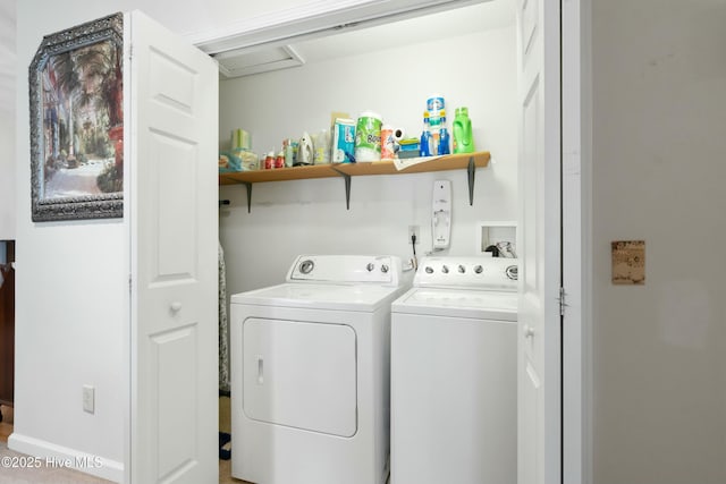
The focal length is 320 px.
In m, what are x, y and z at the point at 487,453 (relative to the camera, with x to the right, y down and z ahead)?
(0.49, 0.83, 1.26)

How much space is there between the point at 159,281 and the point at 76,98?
1166 mm

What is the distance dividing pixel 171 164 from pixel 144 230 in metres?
0.30

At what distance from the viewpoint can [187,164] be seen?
1378 mm

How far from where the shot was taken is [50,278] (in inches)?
68.5

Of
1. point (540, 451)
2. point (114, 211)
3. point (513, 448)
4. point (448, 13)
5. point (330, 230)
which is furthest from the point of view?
point (330, 230)

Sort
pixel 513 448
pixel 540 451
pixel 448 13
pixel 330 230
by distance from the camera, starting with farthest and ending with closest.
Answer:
pixel 330 230 → pixel 448 13 → pixel 513 448 → pixel 540 451

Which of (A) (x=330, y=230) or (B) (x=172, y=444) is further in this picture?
(A) (x=330, y=230)

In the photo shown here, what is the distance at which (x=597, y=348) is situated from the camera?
0.89 metres

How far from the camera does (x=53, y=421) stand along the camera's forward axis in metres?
1.73

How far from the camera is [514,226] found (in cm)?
196

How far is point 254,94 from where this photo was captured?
2.54 meters

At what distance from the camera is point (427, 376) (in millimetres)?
1335

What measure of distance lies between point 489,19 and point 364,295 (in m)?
1.74

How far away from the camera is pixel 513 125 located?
193cm

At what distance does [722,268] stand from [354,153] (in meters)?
1.67

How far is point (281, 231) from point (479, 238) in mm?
1412

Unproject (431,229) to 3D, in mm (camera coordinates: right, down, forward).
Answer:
(444, -81, 2090)

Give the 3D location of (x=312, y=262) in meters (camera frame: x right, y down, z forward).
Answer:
(-0.33, 0.13, 2.13)

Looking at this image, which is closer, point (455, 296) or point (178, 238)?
point (178, 238)

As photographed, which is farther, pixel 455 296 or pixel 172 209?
pixel 455 296

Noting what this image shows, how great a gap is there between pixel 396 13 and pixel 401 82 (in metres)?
0.91

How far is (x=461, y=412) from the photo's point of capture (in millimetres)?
1291
